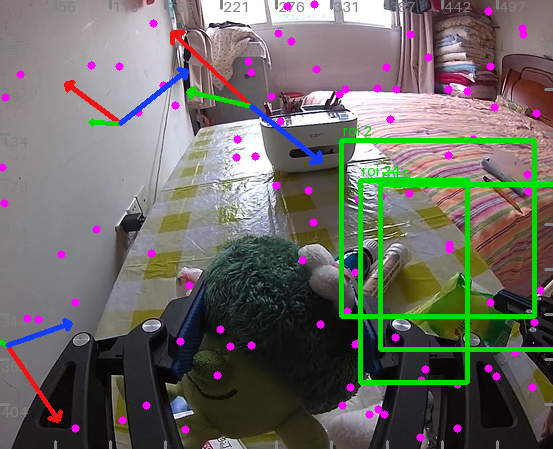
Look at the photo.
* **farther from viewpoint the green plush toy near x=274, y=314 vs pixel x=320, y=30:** Pixel x=320, y=30
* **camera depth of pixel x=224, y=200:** 49.0 centimetres
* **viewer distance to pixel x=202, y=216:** 45.3 centimetres
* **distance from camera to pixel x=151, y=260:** 36.5 centimetres
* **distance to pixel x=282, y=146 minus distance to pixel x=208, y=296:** 39.1 centimetres
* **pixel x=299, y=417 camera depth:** 7.9 centimetres
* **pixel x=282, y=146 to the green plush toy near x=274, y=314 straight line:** 44.4 centimetres
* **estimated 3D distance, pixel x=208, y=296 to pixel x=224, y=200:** 40.8 centimetres
